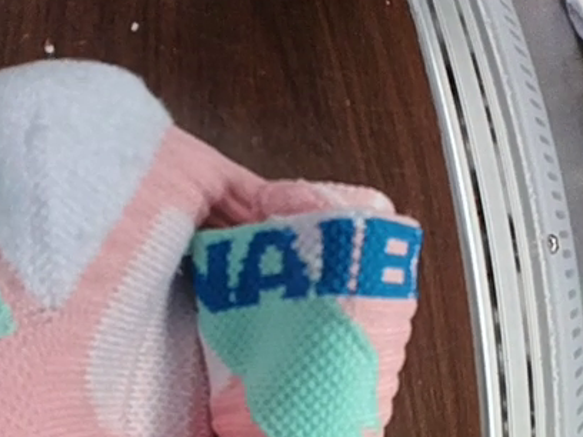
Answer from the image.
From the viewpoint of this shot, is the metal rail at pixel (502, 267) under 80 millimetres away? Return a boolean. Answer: false
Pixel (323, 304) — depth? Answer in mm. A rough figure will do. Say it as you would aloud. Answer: seventy-one millimetres
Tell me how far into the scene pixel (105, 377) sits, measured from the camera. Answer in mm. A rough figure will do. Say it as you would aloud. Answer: sixty-nine millimetres
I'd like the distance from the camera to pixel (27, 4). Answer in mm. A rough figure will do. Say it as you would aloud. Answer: eighty-four millimetres
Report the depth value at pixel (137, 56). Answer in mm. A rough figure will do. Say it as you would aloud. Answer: one hundred millimetres
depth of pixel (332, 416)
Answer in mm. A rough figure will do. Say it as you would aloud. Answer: sixty-eight millimetres
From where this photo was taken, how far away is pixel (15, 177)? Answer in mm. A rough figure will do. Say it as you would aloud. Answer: sixty-one millimetres
